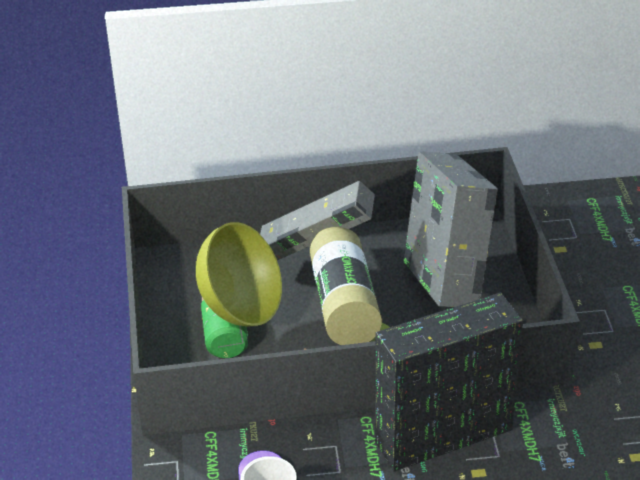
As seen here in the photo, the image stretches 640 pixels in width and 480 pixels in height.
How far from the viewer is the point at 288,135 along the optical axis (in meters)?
2.498

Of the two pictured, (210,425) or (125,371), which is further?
(125,371)

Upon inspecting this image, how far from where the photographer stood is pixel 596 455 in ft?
6.192

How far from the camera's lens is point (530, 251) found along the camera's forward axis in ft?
6.915

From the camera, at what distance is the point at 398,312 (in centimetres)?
210.2

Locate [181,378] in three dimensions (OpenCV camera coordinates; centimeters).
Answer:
(-18.3, 18.3, 187.1)

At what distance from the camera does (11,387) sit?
3231 mm

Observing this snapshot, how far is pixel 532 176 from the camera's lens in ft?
8.593

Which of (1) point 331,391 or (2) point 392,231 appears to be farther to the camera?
(2) point 392,231

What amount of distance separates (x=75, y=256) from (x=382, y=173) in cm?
155.4

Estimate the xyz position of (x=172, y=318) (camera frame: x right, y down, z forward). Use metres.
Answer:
(-0.218, 0.116, 2.101)

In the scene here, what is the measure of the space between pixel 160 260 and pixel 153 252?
0.023 meters

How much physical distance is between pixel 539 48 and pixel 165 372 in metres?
0.961

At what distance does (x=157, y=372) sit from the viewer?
6.095ft

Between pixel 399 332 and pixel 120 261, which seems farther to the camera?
pixel 120 261

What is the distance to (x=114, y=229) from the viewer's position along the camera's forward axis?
365.3cm

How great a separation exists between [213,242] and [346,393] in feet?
0.950
